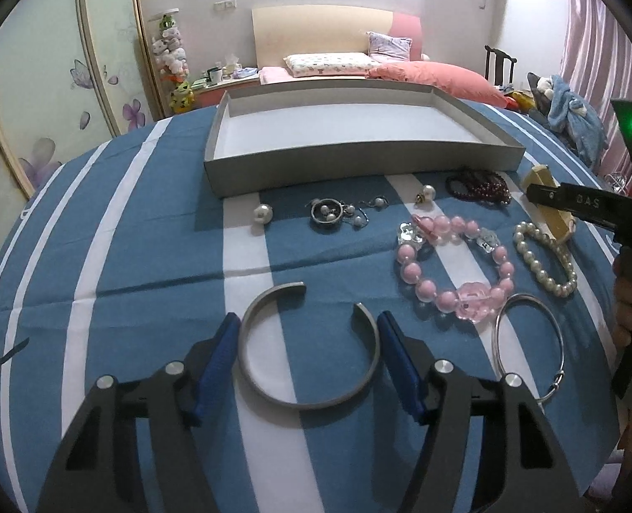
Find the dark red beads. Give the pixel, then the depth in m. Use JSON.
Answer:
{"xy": [480, 186], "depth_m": 0.191}

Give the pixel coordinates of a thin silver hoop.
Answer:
(530, 344)

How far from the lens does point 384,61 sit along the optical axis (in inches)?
59.71

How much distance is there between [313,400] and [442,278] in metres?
0.100

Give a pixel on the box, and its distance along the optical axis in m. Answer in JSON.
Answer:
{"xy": [365, 165], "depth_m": 0.186}

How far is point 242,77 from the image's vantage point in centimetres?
146.5

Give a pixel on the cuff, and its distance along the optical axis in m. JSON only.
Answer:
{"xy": [307, 349], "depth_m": 0.117}

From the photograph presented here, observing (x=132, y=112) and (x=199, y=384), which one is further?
(x=132, y=112)

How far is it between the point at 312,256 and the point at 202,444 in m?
0.119

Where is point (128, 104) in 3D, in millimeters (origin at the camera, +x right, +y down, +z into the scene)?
(-1184, -964, 1086)

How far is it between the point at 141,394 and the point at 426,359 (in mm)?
94

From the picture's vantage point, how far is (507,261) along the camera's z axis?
0.452 ft

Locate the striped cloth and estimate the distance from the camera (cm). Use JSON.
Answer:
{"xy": [144, 248], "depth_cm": 15.5}

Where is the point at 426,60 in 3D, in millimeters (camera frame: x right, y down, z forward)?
(1059, -1838, 1723)

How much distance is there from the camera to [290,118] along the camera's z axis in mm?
274

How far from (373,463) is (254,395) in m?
0.063

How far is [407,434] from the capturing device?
90mm

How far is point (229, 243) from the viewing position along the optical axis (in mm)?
158

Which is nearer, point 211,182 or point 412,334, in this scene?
point 412,334

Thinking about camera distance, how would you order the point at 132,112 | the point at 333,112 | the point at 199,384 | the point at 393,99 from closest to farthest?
the point at 199,384 < the point at 333,112 < the point at 393,99 < the point at 132,112

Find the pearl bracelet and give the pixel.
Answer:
(547, 259)

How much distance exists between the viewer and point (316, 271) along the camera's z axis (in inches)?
5.68

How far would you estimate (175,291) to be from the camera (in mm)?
135
